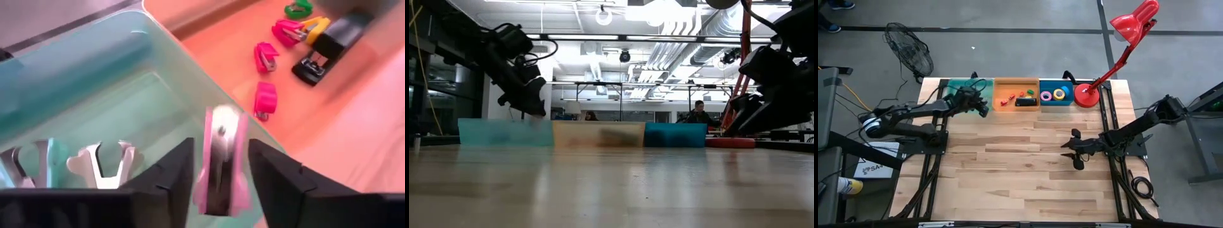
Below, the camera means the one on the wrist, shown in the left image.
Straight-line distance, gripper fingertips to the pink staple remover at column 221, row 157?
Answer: 13 mm
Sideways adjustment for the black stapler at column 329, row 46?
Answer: right: 118 mm
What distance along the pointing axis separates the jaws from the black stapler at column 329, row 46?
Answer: 123 mm
